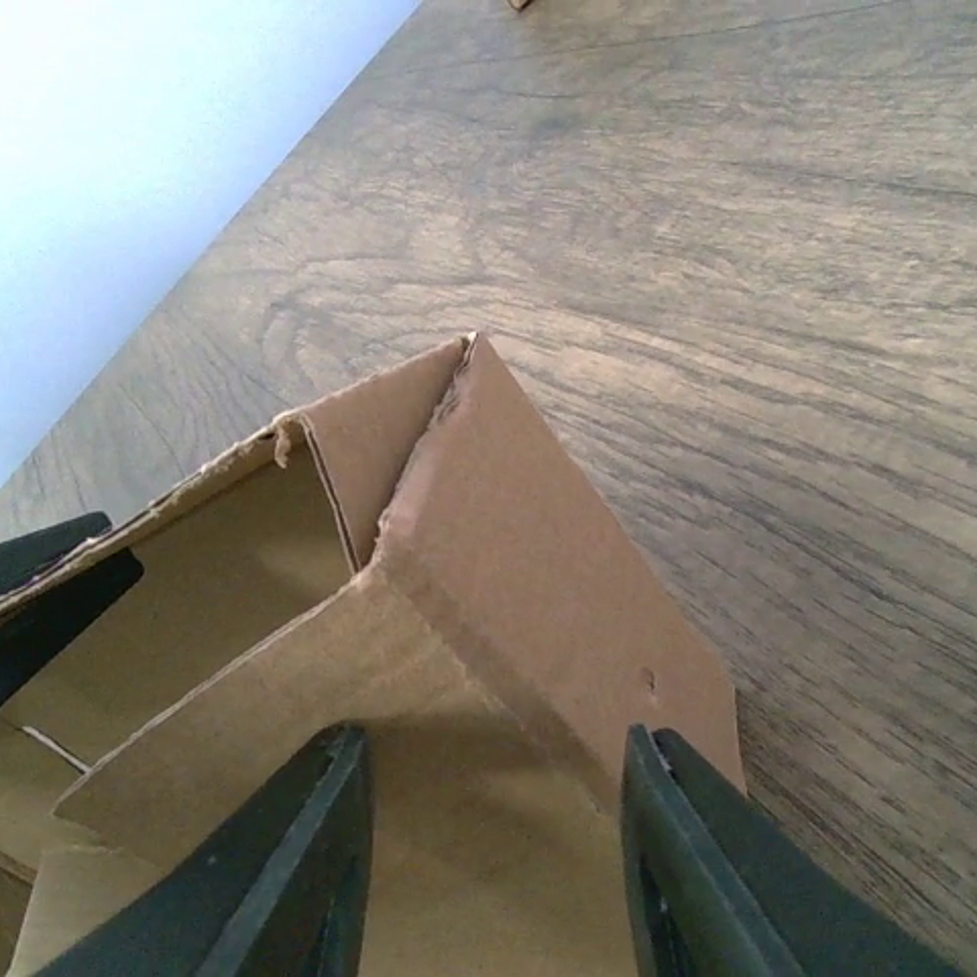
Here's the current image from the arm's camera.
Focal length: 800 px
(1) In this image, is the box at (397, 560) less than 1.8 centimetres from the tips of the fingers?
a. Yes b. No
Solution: b. No
